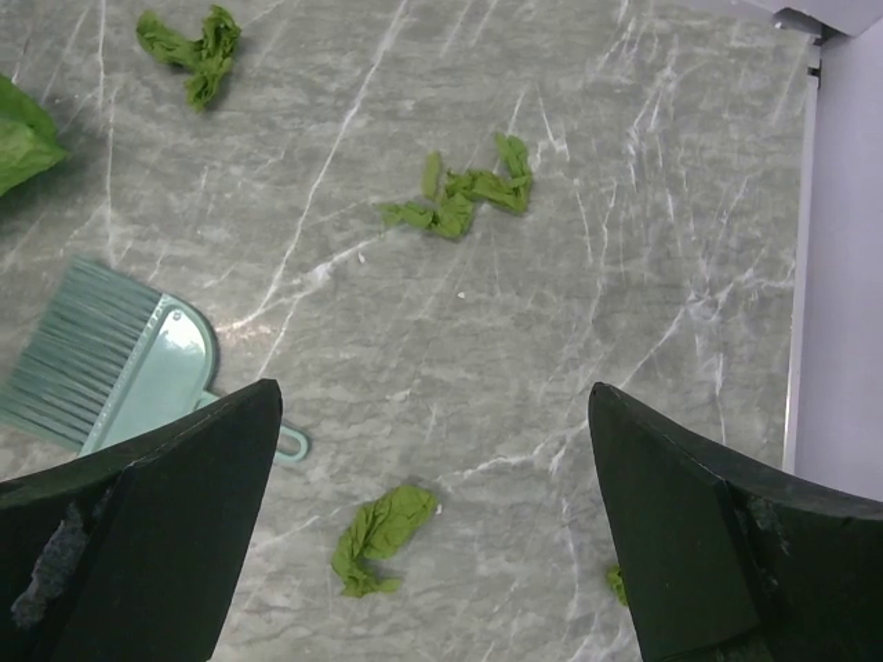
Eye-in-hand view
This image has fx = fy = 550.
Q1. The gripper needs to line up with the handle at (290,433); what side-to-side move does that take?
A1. 0.104 meters left

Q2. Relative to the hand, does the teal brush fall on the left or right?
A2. left

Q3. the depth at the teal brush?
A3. 0.366 meters

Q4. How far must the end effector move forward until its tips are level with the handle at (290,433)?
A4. 0.098 meters

